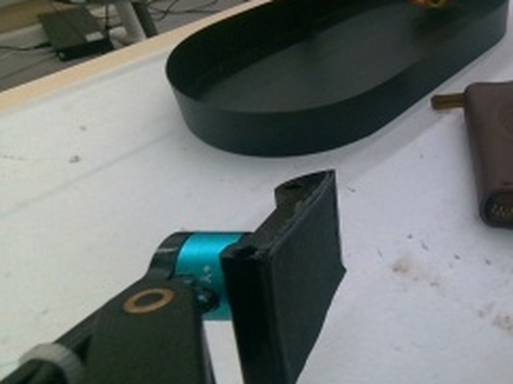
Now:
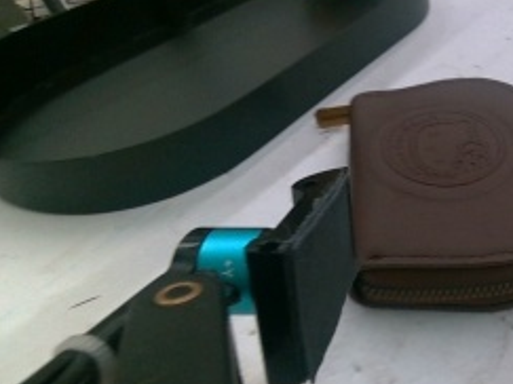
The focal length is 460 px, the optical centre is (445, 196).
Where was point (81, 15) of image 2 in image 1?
[246, 17]
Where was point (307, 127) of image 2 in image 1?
[424, 109]
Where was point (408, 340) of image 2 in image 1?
out of view
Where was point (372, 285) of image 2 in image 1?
[501, 204]
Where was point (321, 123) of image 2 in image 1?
[435, 106]
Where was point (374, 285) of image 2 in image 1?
[502, 204]
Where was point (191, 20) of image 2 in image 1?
[316, 26]
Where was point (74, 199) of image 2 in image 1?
[268, 144]
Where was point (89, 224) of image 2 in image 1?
[275, 163]
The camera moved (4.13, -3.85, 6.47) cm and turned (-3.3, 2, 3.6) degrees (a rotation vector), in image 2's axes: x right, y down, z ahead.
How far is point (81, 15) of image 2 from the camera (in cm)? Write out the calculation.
In image 1: (246, 17)
Lens distortion: small
Corrected for the turn = (246, 17) rotated by (3.3, -2, -3.6) degrees = (209, -3)
Parallax in x = 209 − 81 = 128 px
Pixels from centre = 209 − 445 = -236 px
Depth = (focal length × move right − pixels from centre × move ahead) ÷ parallax = (460 × 4.13 − (-236) × 6.47) ÷ 128 = (1899.8 − (-1526.92)) ÷ 128 = 3426.72 ÷ 128 = 26.8 cm
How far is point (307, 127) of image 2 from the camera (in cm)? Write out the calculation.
In image 1: (424, 109)
Lens distortion: small
Corrected for the turn = (424, 109) rotated by (3.3, -2, -3.6) degrees = (401, 83)
Parallax in x = 401 − 307 = 94 px
Pixels from centre = 401 − 445 = -44 px
Depth = (focal length × move right − pixels from centre × move ahead) ÷ parallax = (460 × 4.13 − (-44) × 6.47) ÷ 94 = (1899.8 − (-284.68)) ÷ 94 = 2184.48 ÷ 94 = 23.2 cm
